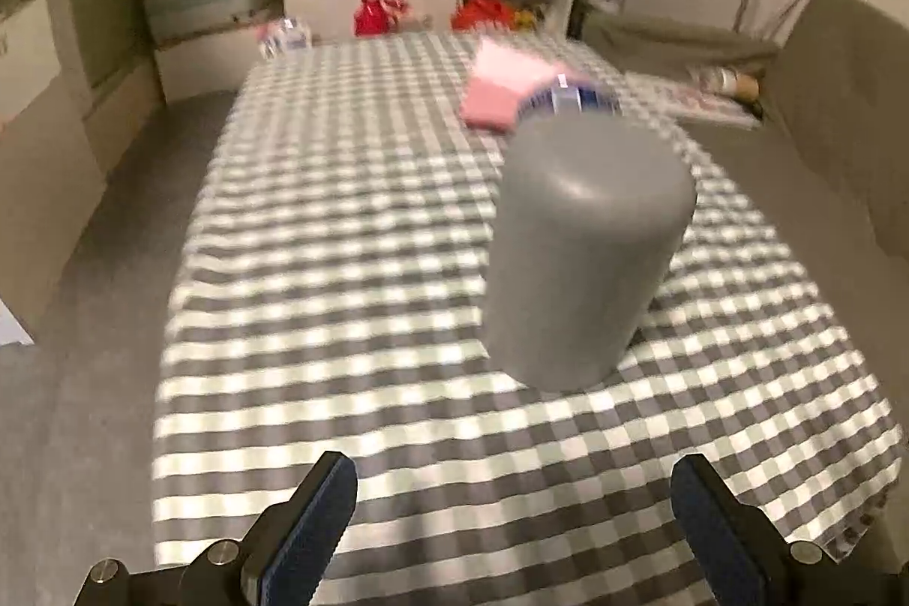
The plain dark grey cup at (598,202) is approximately 6.2 cm in width.
From the viewpoint of this photo, the plain dark grey cup at (598,202) is 13.0 cm away.
